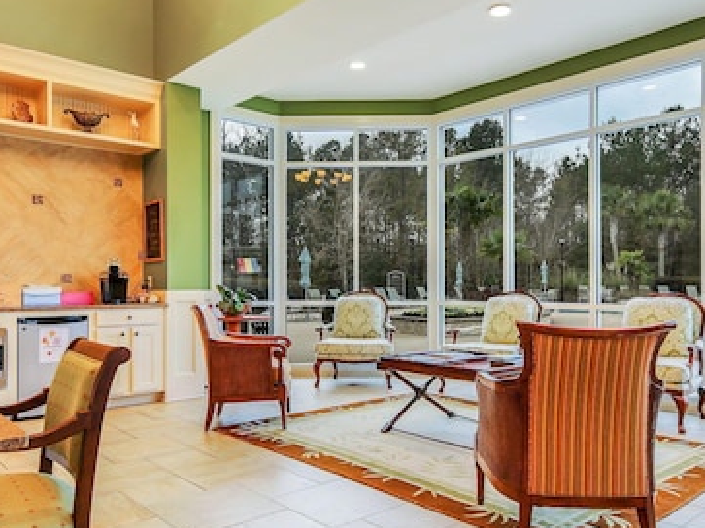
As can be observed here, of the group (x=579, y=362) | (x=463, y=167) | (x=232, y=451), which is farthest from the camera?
(x=463, y=167)

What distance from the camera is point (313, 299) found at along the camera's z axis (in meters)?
7.41

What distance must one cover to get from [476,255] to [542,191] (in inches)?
42.7

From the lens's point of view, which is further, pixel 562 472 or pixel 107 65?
pixel 107 65

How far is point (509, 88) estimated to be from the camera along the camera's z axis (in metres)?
6.74

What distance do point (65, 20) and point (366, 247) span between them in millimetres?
3910

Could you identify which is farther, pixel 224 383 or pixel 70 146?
pixel 70 146

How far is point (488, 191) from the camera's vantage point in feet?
23.0

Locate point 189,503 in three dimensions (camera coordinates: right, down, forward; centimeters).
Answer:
(-84, 124, 309)

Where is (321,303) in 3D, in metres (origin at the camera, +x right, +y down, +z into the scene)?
(-0.37, 0.50, 7.42)

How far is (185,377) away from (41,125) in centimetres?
259

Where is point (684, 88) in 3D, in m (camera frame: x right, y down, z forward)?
(3.03, -1.59, 5.48)

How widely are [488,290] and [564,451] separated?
4.67m

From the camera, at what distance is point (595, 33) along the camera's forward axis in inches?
218

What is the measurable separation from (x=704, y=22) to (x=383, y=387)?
4493mm

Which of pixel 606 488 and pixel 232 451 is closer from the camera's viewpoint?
pixel 606 488

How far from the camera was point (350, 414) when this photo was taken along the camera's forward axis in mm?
5074

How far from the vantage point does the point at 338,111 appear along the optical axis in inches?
295

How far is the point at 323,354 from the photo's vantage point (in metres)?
6.24

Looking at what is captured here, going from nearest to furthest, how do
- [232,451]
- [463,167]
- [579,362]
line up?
[579,362] → [232,451] → [463,167]

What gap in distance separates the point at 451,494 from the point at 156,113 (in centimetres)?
451

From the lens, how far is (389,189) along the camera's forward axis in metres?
7.54

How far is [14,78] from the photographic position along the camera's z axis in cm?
529
